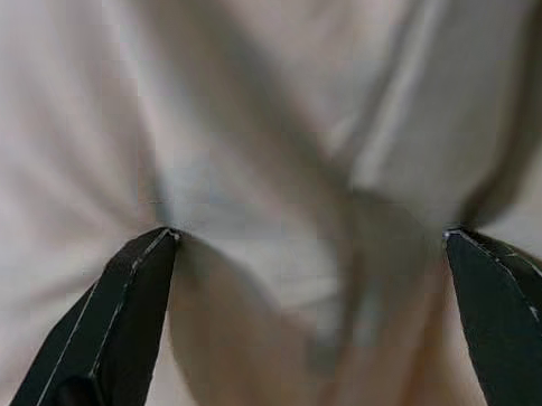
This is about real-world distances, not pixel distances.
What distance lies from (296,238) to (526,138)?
51 millimetres

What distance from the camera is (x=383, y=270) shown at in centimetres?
10.4

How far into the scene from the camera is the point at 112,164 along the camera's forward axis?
9.8 cm

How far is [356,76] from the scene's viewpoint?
0.083 meters

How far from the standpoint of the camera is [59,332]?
0.247 feet

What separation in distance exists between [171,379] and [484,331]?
0.241ft

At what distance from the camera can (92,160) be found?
0.321 ft

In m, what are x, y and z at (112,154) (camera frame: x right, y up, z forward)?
(-0.033, 0.010, 0.097)

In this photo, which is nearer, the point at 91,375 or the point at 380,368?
the point at 91,375

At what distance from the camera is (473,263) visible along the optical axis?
9.3 centimetres

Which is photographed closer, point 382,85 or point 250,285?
point 382,85

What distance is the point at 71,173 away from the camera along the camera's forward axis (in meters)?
0.100

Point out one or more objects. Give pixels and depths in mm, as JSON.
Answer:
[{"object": "creased pillow", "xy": [292, 176], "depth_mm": 93}]

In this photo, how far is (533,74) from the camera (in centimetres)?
8.3

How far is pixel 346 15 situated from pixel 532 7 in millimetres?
31

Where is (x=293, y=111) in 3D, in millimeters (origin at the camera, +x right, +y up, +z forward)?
(4, 18, 88)

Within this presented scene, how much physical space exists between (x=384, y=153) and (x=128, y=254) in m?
0.053
